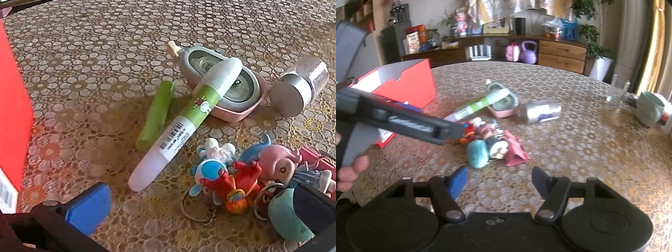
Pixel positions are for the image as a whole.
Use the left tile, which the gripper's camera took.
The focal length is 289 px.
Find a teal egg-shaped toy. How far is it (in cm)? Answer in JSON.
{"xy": [286, 221], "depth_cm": 17.3}
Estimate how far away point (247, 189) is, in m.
0.186
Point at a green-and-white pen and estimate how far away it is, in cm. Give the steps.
Pixel: (187, 122)
Opposite edges: (175, 117), (194, 132)
Size in the image = sqrt((194 - 175)^2 + (132 - 117)^2) = 24 px
Real size: about 1.8 cm
Depth = focal length * real size / size in the image = 289 * 1.8 / 24 = 21.7 cm
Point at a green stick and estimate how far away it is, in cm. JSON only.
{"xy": [154, 116], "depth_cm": 24.2}
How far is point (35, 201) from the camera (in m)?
0.188
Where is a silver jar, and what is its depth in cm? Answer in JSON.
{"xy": [298, 87], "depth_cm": 24.9}
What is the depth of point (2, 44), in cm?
18.3
